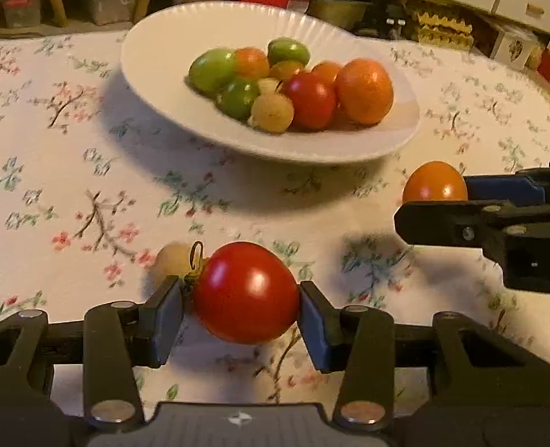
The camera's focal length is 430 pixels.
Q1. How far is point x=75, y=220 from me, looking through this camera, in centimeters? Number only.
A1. 20.1

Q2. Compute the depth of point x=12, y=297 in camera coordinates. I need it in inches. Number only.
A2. 6.5

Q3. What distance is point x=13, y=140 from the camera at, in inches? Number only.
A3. 8.8

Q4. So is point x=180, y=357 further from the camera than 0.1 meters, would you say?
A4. yes

